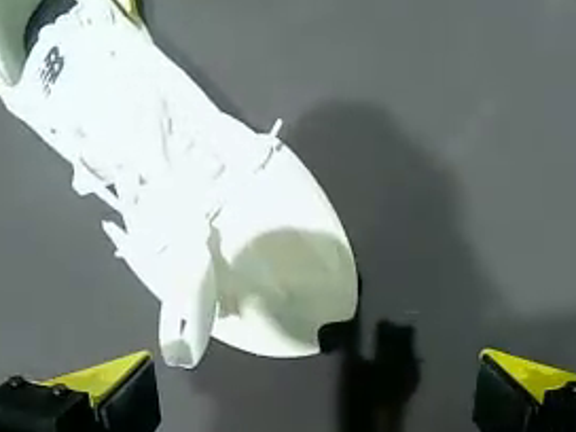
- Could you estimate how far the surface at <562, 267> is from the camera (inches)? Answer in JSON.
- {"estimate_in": 10.0}
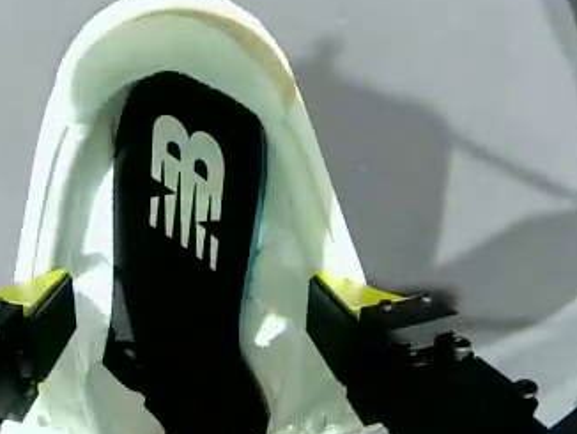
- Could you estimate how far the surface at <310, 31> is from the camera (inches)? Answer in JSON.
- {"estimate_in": 7.0}
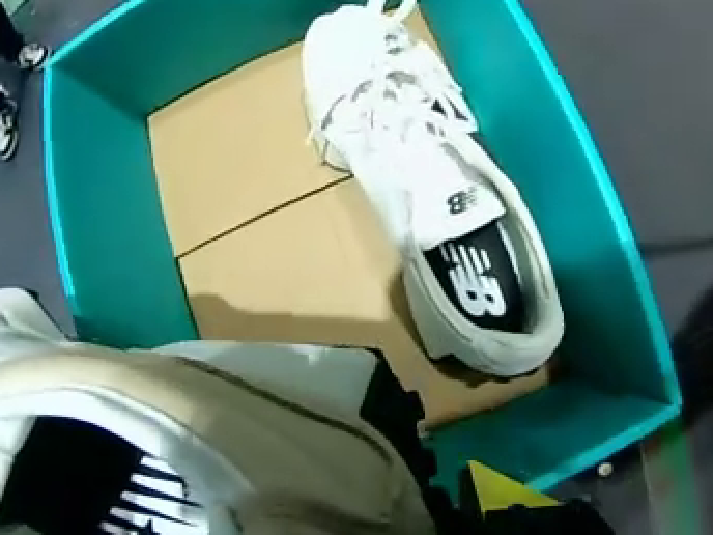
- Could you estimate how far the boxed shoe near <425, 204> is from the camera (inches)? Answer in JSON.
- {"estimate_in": 9.3}
